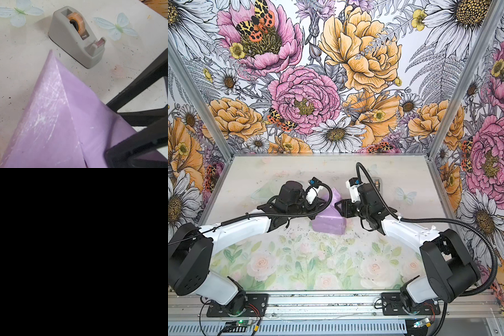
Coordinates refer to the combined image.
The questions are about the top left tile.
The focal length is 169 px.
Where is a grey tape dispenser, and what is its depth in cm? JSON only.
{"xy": [76, 38], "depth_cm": 31.8}
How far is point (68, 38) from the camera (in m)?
0.325
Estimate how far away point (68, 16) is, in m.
0.319
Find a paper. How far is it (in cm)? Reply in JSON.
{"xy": [51, 120], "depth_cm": 10.6}
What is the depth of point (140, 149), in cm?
10.1
